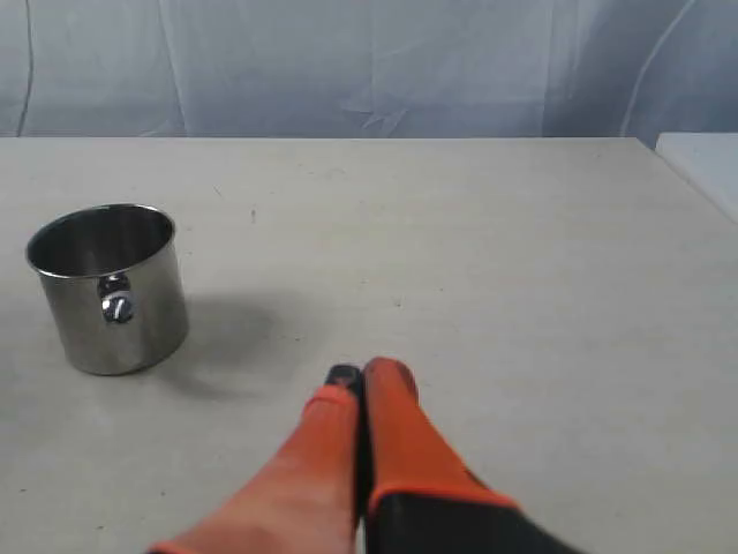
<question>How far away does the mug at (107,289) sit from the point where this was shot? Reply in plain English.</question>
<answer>Somewhere near 317 mm.</answer>
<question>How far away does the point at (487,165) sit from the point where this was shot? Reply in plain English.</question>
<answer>Somewhere near 614 mm.</answer>
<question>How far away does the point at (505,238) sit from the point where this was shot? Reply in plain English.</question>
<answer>Somewhere near 495 mm.</answer>
